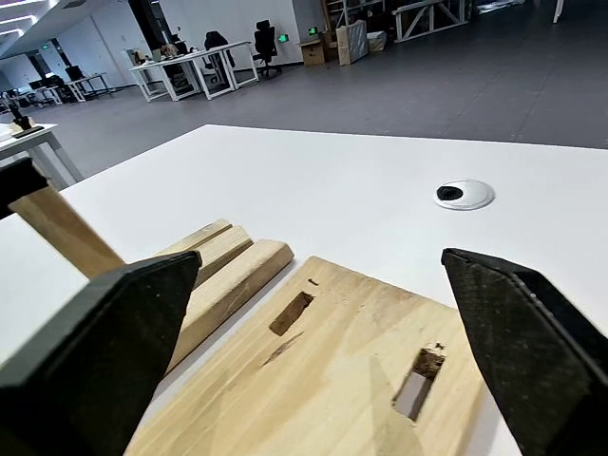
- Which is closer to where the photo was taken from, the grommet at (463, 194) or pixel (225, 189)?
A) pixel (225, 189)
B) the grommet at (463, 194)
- B) the grommet at (463, 194)
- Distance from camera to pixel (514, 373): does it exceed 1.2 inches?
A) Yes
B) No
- A) Yes
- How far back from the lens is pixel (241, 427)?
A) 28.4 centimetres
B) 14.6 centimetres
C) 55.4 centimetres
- B) 14.6 centimetres
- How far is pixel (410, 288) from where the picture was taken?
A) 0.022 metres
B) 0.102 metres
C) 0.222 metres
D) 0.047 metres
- C) 0.222 metres
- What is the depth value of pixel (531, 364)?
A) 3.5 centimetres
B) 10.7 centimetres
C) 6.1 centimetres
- C) 6.1 centimetres
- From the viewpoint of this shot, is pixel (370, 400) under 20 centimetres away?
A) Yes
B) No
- A) Yes
